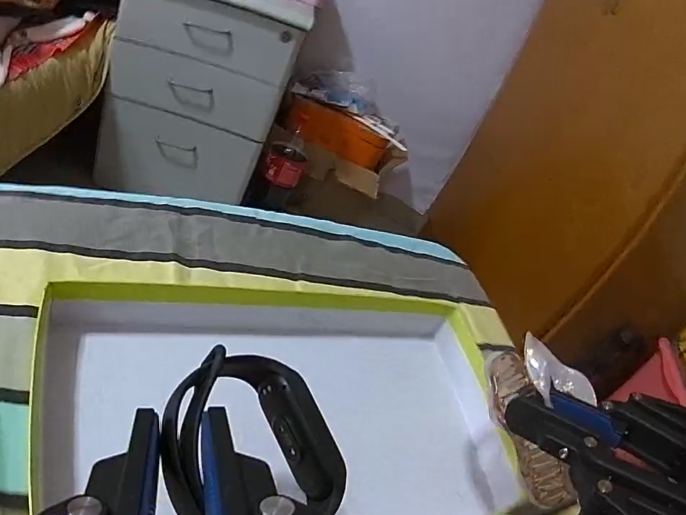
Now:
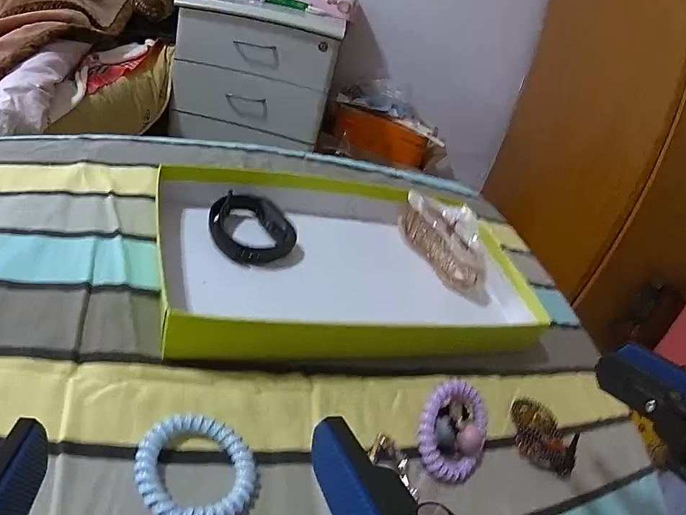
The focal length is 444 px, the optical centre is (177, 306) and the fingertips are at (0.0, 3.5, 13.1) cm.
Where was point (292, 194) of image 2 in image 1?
[229, 310]
